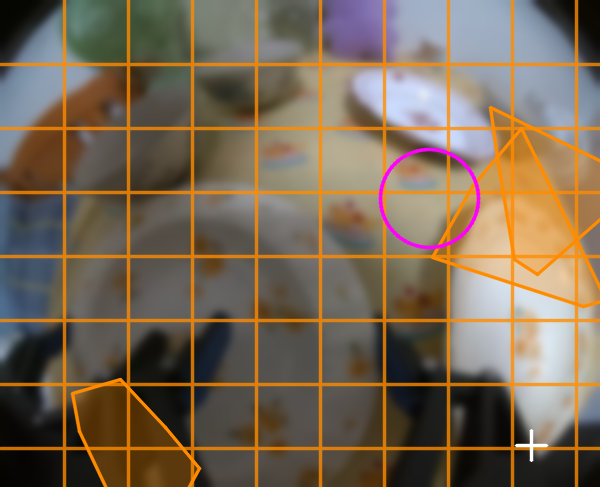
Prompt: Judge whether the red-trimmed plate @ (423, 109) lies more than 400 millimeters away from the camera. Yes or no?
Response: No

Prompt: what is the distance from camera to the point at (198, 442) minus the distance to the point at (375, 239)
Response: -57 millimeters

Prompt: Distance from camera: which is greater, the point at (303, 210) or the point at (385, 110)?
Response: The point at (385, 110)

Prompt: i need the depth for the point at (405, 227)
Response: 154 millimeters

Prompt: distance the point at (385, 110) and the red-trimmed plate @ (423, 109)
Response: 63 millimeters

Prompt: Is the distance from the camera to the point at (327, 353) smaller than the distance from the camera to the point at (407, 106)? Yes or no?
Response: Yes

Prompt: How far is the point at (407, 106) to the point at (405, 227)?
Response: 176 millimeters

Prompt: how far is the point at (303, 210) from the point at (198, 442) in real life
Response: 172 millimeters

